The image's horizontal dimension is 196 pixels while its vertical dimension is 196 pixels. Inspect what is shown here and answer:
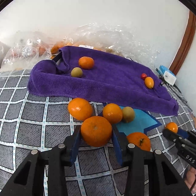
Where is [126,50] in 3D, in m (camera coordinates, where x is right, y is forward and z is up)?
(0.123, 0.357, 0.210)

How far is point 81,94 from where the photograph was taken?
15.3 cm

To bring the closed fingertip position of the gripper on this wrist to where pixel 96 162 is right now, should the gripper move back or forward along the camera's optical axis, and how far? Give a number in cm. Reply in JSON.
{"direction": "back", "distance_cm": 3.4}

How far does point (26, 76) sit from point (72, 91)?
0.431 feet

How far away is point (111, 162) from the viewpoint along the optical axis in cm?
9.7

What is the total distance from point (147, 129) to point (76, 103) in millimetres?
140

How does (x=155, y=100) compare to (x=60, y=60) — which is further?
(x=60, y=60)

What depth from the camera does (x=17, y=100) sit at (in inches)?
4.79

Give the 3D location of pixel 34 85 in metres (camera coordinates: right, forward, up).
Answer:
(-0.109, 0.133, 0.024)

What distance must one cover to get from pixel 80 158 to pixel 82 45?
36.1 centimetres

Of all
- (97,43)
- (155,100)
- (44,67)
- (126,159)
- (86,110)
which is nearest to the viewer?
(126,159)

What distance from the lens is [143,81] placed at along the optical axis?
0.942 feet

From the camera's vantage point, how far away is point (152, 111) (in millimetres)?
192

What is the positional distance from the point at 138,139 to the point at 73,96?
120mm

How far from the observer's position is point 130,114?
0.142 metres

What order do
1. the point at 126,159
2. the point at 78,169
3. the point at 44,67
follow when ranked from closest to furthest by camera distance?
the point at 126,159 → the point at 78,169 → the point at 44,67

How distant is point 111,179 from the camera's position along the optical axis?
3.13 inches

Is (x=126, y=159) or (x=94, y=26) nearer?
(x=126, y=159)

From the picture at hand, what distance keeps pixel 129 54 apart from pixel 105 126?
1.140 ft

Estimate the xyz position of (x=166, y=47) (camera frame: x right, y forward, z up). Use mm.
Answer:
(446, 419, 343)

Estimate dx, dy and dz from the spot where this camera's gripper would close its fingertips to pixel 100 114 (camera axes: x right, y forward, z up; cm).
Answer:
(0.7, 2.3, 1.7)

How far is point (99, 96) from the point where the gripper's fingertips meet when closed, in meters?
0.056

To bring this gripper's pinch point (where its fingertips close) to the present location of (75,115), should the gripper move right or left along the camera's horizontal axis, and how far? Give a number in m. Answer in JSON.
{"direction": "left", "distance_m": 0.028}

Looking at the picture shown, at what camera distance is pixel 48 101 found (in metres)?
0.142

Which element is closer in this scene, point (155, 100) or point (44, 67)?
point (44, 67)

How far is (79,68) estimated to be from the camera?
19.1 centimetres

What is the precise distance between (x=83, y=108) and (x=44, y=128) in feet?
0.208
